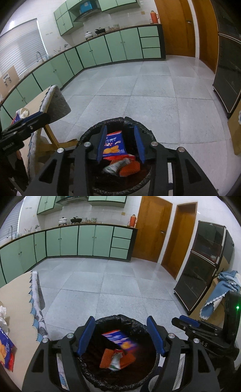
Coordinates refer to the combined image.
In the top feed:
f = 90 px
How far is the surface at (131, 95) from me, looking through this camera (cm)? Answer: 102.7cm
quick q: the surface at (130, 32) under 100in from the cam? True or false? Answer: true
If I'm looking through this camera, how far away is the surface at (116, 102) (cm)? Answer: 100.3cm
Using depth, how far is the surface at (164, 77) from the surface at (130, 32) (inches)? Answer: 45.5in
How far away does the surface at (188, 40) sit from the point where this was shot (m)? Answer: 1.434m
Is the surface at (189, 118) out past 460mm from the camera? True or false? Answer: true
